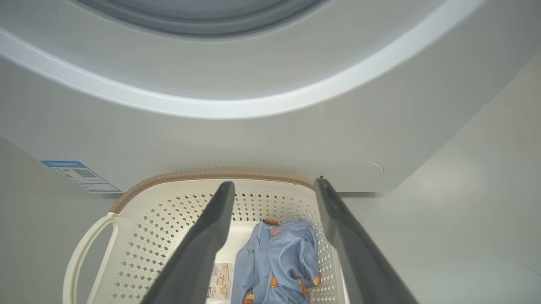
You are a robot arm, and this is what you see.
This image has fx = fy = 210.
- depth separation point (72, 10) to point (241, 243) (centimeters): 19
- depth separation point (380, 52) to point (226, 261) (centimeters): 15
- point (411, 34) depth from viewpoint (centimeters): 17
